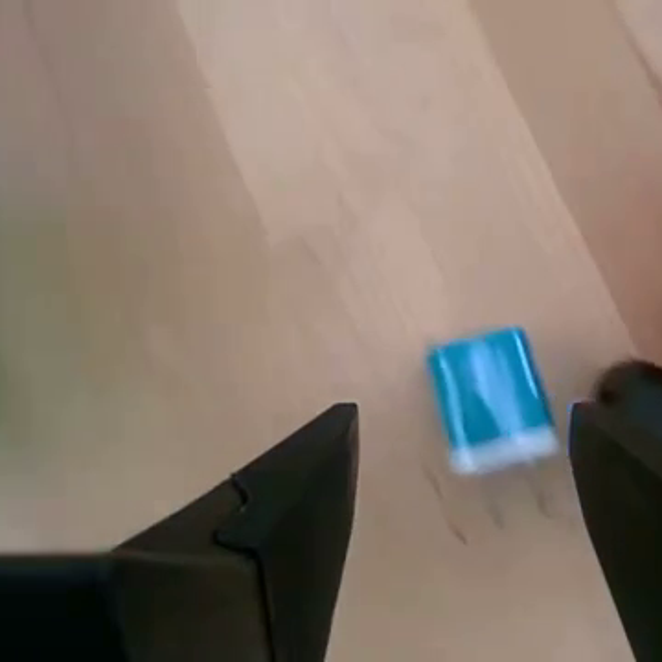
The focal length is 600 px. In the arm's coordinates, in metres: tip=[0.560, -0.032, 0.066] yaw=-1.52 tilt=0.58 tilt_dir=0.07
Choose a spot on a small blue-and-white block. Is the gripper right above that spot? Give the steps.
Small blue-and-white block: at (490, 399)
Going straight down, the gripper lands at: (461, 437)
Gap right in the image ~ 0.006 m
Gap up in the image ~ 0.009 m
Image right, in the arm's axes = (cos(yaw), sin(yaw)) = (cos(-1.52), sin(-1.52)) = (0.051, -0.999)
Image up, in the arm's axes = (-sin(yaw), cos(yaw)) = (0.999, 0.051)
Move = gap right * image right + gap up * image up = 0.006 * (0.051, -0.999) + 0.009 * (0.999, 0.051) = (0.009, -0.006) m
New position = tip + move = (0.560, -0.032) + (0.009, -0.006) = (0.569, -0.038) m
Distance to move = sqrt(0.009**2 + (-0.006)**2) = 0.011 m
Lined up (within 0.02 m)? 0.011 < 0.02, so yes
